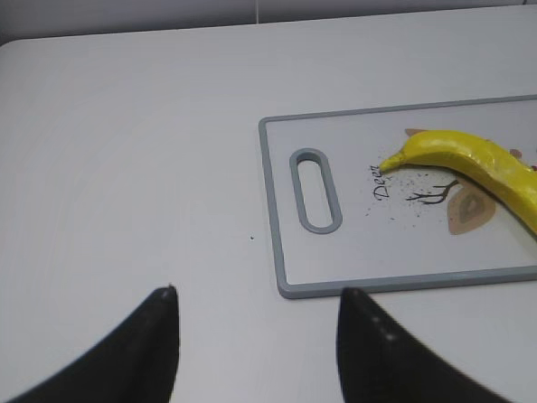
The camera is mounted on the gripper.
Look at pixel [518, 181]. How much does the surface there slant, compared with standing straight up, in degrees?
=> 80
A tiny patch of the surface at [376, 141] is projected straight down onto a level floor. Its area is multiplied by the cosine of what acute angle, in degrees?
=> 1
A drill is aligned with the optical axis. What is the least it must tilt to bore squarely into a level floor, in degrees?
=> 39
